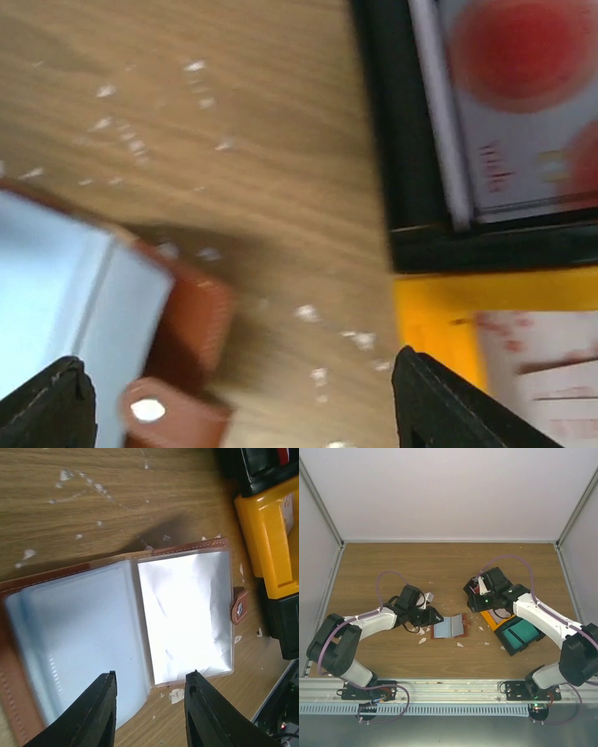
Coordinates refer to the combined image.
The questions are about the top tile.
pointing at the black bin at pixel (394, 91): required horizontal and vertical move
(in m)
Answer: 0.052 m to the right and 0.032 m up
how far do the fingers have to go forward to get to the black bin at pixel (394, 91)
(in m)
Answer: ~0.101 m
